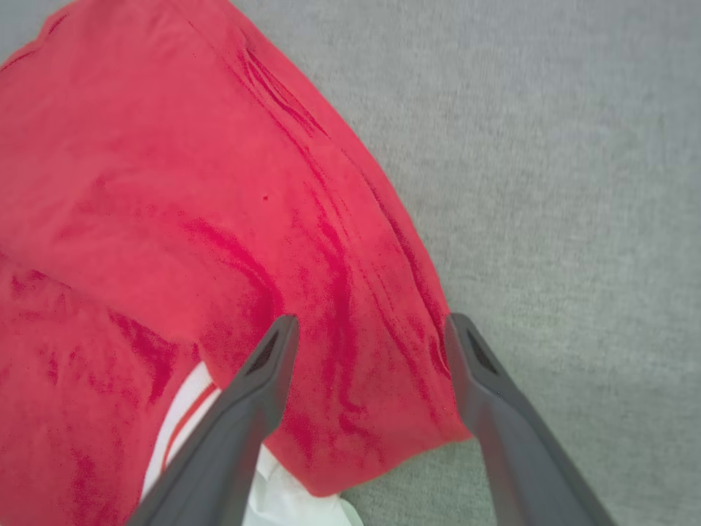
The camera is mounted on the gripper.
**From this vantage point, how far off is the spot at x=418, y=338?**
~13.8 centimeters

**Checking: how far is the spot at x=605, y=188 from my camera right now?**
~14.4 centimeters

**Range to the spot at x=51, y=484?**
~16.2 centimeters

